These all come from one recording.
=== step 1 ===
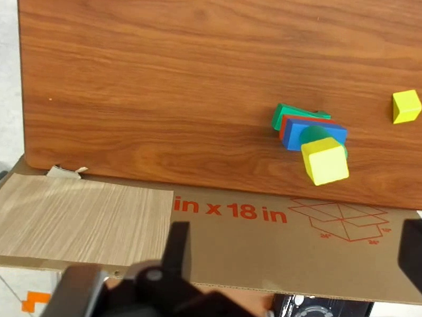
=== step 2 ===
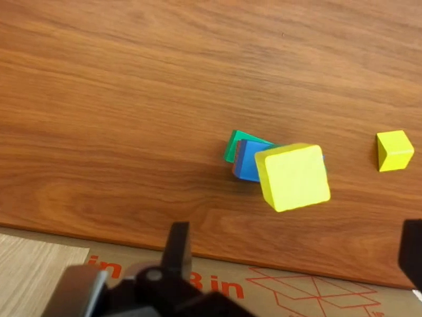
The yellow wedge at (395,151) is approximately 4 cm in width.
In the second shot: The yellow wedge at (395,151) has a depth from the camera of 39 cm.
